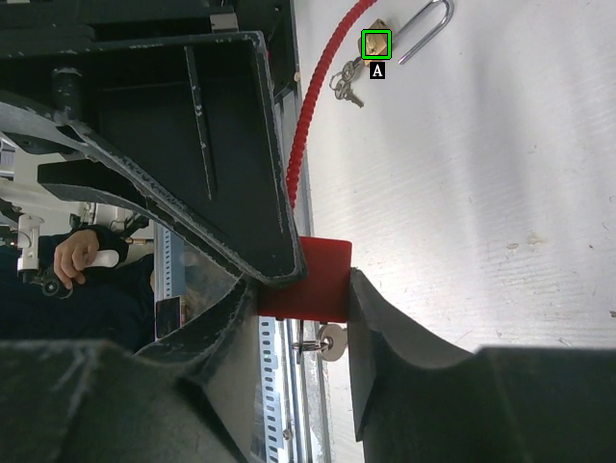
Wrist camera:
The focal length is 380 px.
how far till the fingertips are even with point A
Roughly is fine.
About 238 millimetres

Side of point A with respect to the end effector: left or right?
Right

